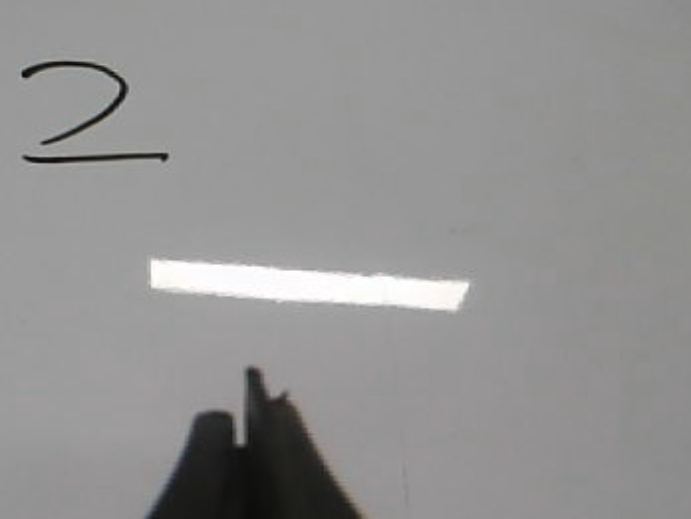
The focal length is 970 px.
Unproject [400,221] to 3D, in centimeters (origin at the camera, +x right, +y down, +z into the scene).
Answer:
(2.1, -1.4, 37.4)

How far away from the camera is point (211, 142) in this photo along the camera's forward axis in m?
0.373

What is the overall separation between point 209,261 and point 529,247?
121 mm

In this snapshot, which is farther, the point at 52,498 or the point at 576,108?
the point at 576,108

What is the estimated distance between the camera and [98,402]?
356mm

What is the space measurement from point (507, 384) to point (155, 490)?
13.4 centimetres

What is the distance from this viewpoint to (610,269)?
37.8 centimetres

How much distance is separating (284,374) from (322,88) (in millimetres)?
112

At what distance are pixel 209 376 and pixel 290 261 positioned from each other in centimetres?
5.3

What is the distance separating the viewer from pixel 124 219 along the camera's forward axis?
366 millimetres

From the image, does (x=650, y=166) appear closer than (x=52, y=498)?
No

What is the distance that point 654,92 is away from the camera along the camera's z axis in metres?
0.391

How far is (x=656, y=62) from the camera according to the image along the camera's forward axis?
39.3 cm

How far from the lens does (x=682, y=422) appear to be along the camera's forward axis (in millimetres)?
373

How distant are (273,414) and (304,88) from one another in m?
0.279

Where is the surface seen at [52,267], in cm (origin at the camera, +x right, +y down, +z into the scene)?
(-11.1, 0.3, 36.1)

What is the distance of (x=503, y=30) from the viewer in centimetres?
39.0

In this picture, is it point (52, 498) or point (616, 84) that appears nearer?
point (52, 498)

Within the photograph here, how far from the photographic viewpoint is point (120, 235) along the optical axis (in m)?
0.365

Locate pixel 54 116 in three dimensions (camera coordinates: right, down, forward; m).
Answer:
(-0.114, -0.056, 0.370)

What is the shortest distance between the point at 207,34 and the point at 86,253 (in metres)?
0.099
